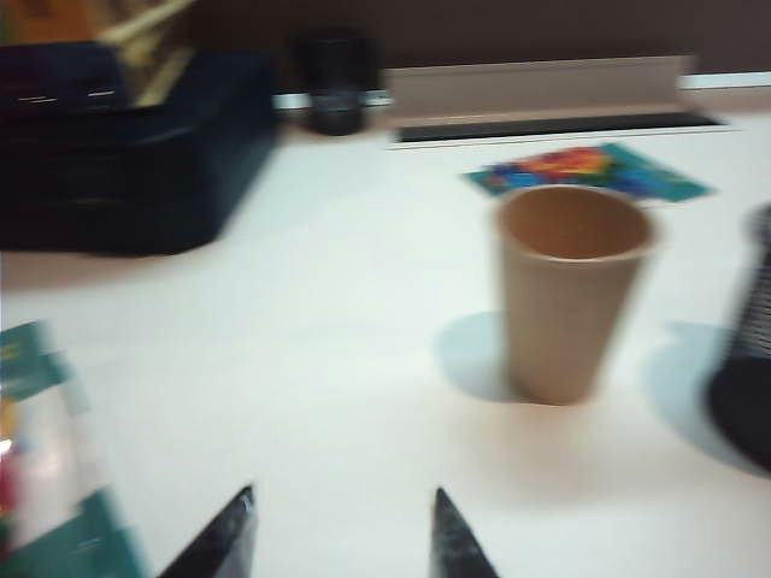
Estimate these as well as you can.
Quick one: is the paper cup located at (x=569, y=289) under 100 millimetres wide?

Yes

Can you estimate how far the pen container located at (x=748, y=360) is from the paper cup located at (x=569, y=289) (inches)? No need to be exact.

4 inches

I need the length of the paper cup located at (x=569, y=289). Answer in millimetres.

105 millimetres

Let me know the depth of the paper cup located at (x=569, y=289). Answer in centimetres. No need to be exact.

23 centimetres

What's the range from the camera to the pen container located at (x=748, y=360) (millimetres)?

244 millimetres

